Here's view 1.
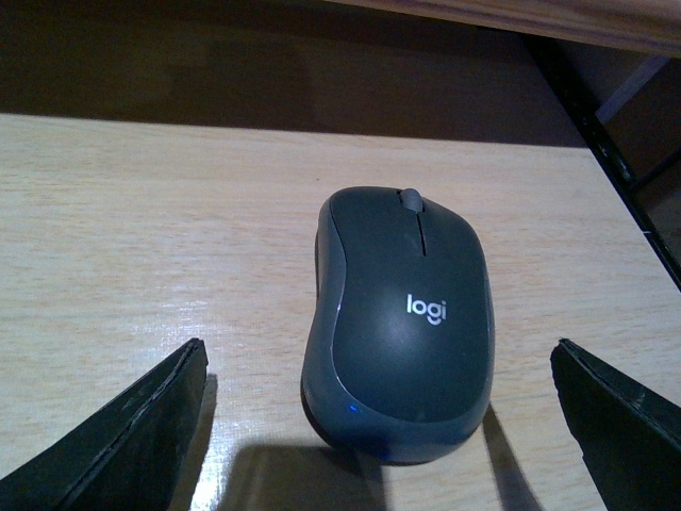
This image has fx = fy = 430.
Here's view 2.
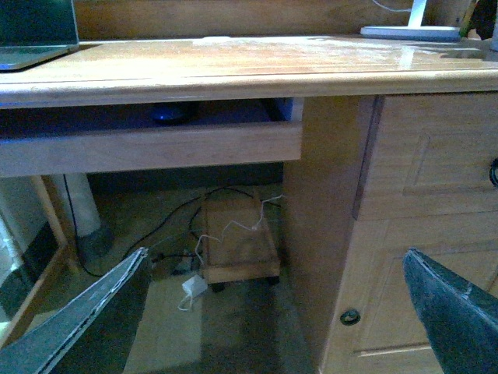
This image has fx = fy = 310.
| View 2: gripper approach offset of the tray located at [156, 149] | 0.26 m |
